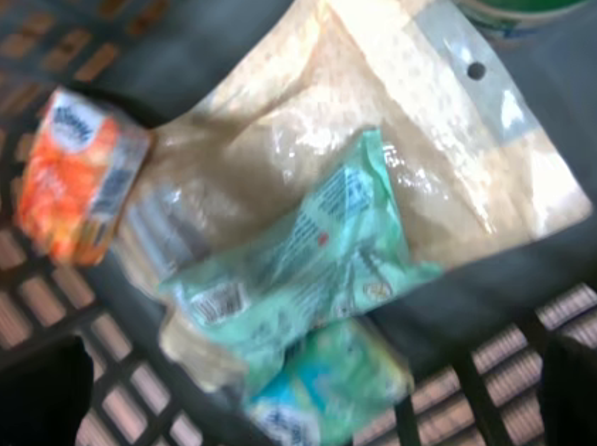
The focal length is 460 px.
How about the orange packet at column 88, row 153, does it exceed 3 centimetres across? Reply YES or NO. YES.
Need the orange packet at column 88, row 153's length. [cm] 7.8 centimetres.
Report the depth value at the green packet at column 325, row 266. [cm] 20.1 centimetres.
